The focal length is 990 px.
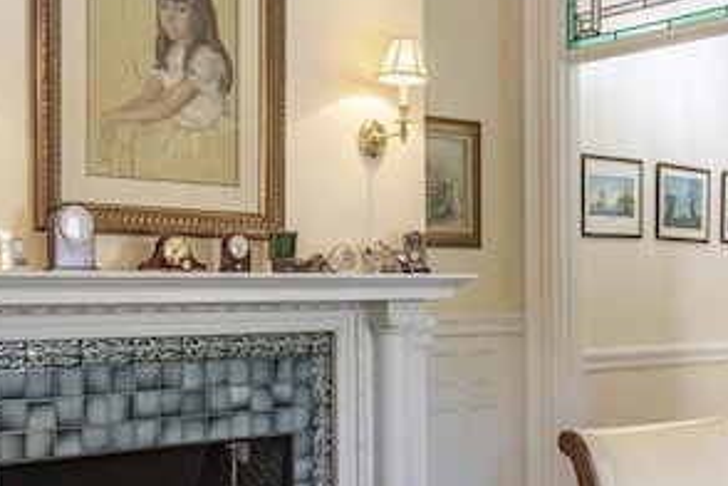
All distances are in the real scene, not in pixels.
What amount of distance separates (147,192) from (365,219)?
0.83 meters

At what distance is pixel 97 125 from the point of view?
2702mm

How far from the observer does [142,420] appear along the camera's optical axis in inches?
107

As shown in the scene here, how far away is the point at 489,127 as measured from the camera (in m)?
4.44

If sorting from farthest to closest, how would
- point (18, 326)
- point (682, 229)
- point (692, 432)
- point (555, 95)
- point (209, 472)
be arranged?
point (682, 229)
point (555, 95)
point (209, 472)
point (18, 326)
point (692, 432)

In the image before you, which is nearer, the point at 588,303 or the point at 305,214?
the point at 305,214

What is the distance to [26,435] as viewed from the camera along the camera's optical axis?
2.50m

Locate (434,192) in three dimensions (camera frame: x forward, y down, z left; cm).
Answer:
(416, -21, -28)

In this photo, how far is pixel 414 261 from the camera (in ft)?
10.9

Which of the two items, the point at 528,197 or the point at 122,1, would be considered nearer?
the point at 122,1

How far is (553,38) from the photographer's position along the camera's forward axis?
4351mm

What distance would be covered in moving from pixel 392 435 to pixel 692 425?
49.4 inches

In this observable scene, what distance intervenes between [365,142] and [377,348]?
0.69m

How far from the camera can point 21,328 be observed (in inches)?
97.1

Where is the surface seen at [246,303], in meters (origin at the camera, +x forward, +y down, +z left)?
(2.86, 0.18, 0.34)

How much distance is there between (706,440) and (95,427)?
5.01 ft

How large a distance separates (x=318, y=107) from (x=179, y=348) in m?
0.94

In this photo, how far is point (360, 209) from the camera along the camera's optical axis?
3.33 meters

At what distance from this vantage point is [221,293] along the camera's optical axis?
2747 mm

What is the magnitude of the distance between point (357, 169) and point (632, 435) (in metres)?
1.58

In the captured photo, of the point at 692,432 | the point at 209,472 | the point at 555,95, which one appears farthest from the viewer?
the point at 555,95

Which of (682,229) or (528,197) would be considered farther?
(682,229)

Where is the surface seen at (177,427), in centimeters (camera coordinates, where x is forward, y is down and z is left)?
(280, 53, 54)
